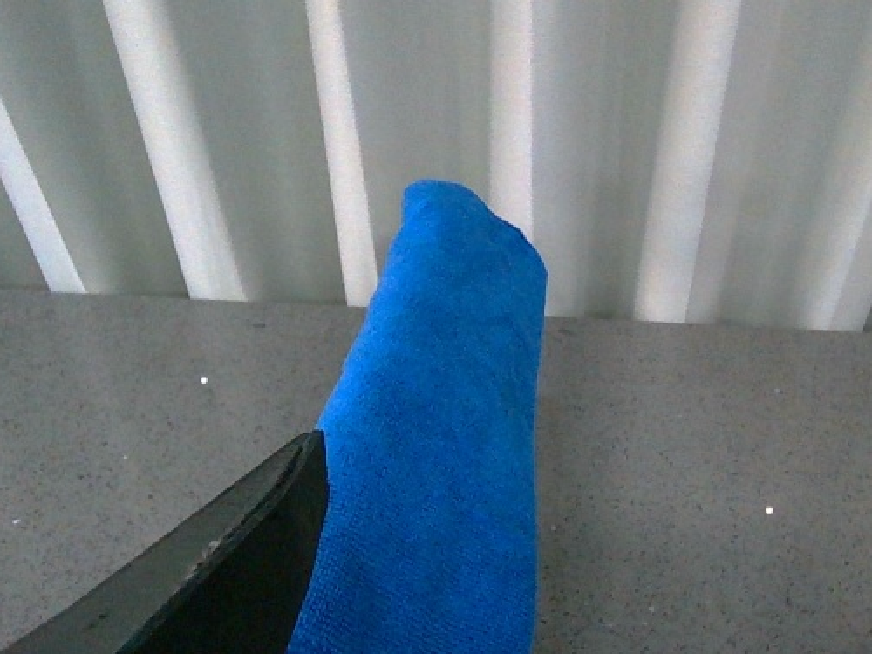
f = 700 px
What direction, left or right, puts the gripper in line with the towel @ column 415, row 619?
Left
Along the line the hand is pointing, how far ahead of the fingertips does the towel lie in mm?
81 mm
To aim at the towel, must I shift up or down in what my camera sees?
Down
